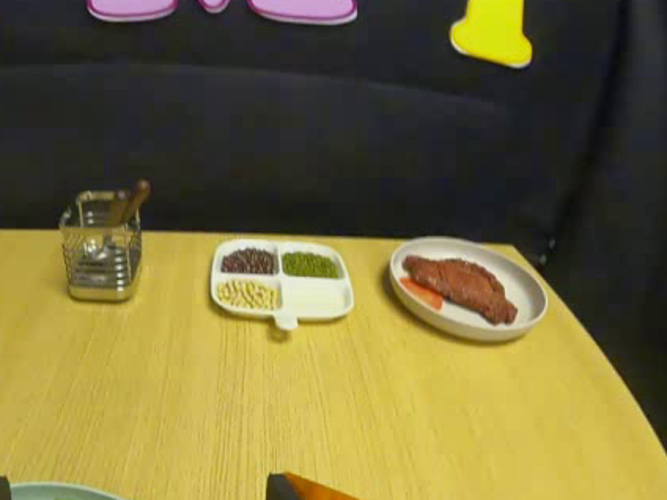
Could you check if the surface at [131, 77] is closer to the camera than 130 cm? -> Yep.
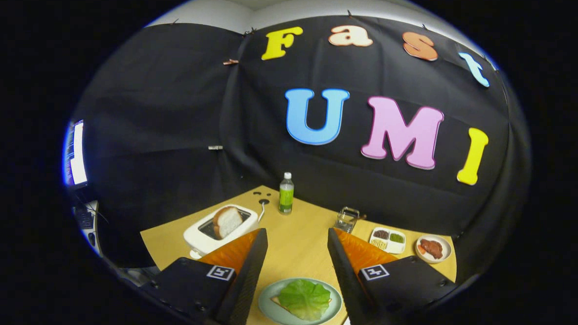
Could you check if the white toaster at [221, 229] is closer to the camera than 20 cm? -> Nope.
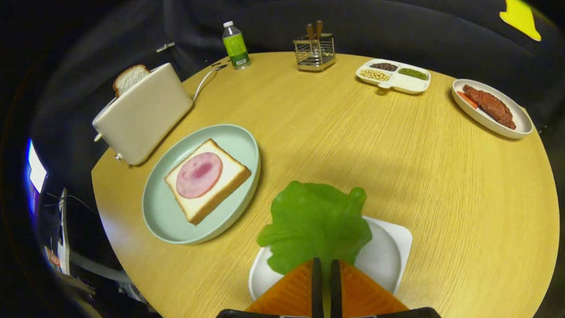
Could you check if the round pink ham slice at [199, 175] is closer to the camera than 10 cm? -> Nope.
